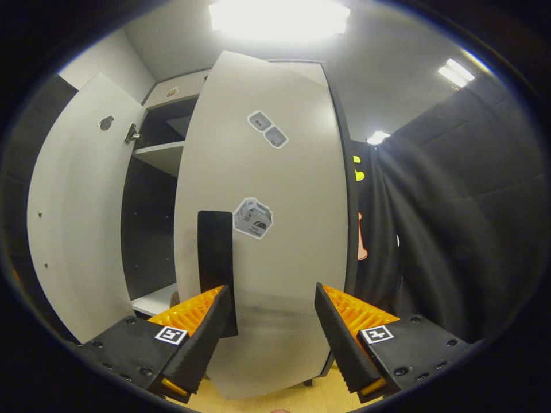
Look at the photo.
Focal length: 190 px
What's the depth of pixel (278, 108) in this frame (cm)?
29.1 cm

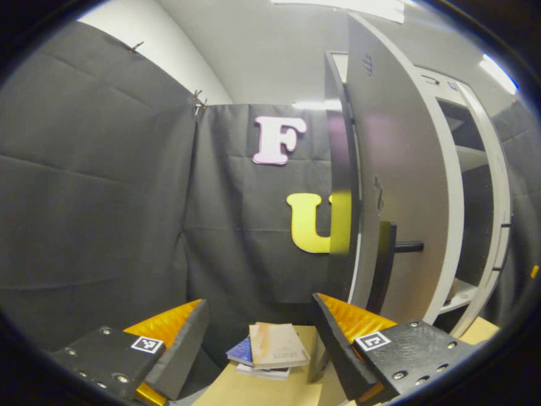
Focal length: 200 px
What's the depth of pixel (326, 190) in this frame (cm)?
94.3 cm

